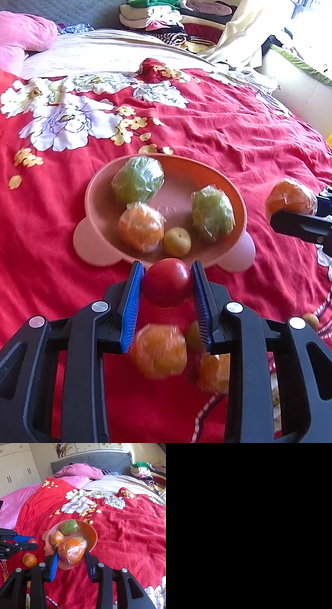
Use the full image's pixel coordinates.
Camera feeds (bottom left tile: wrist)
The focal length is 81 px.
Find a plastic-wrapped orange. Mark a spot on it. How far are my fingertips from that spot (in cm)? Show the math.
Where the fingertips would meet: at (71, 551), depth: about 12.9 cm
Plastic-wrapped orange: at (72, 553), depth: about 9.3 cm
Ahead = object depth - fingertip depth = 9.3 - 12.9 = -3.6 cm
Right of the fingertips: about 0.0 cm
Down from the fingertips: about -0.8 cm
Distance = sqrt(ahead^2 + right^2 + down^2) = sqrt((-3.6)^2 + 0.0^2 + (-0.8)^2) = 3.7 cm
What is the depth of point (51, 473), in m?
2.046
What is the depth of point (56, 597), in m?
0.121
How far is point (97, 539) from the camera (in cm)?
18.3
